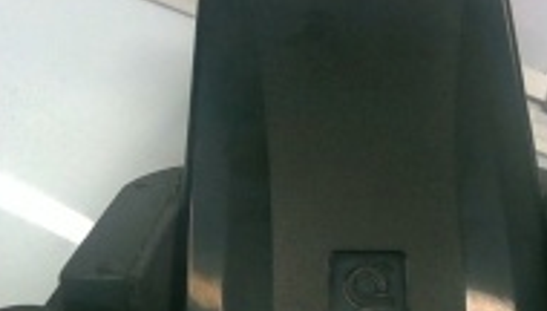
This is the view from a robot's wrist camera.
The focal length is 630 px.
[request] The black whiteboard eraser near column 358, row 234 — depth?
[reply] about 75 millimeters
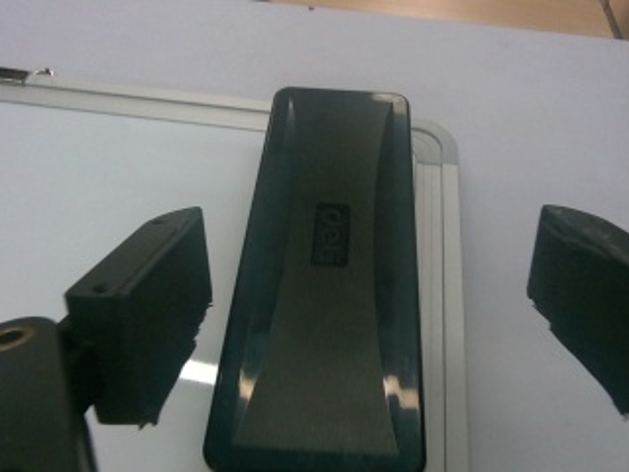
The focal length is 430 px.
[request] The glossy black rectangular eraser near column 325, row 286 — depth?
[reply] about 117 millimeters
